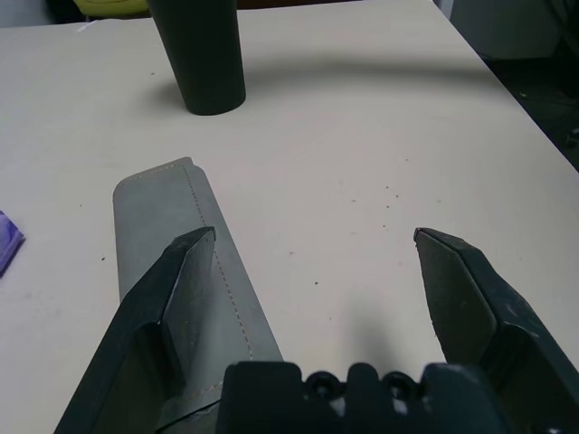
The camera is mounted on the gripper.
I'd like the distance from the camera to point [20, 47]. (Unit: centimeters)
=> 56.1 centimeters
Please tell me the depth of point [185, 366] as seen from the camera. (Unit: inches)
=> 3.5 inches
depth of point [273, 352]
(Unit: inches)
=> 5.5 inches
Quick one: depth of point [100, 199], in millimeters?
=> 254 millimeters
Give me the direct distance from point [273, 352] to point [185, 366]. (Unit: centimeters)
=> 5.6 centimeters
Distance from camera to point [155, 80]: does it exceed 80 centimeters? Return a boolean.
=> False
